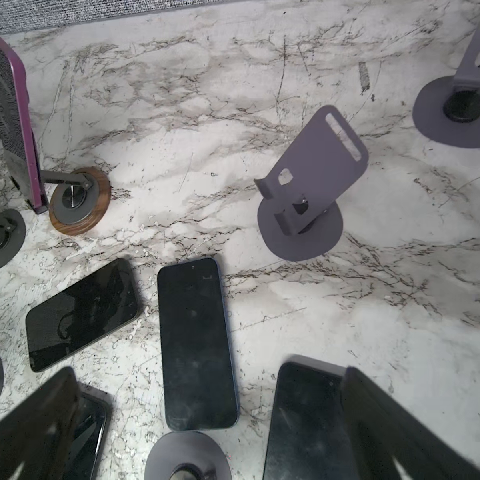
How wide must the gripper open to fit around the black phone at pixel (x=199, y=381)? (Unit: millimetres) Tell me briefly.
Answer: About 71 millimeters, judging by the image.
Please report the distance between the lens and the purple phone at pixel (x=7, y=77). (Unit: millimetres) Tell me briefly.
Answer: Estimated at 227 millimeters.
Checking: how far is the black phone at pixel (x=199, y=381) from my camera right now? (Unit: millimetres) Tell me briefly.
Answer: Close to 256 millimeters.
